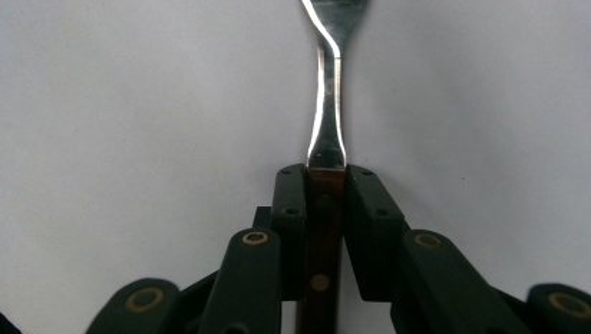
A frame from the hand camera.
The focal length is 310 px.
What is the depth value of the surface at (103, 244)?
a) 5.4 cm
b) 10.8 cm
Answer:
b)
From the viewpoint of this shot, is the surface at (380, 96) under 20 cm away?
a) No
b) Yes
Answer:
b)
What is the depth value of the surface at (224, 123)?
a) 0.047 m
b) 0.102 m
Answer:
b)
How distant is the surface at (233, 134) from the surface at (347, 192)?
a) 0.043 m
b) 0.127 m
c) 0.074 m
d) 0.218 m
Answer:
a)
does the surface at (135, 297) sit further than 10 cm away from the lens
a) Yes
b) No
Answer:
b)
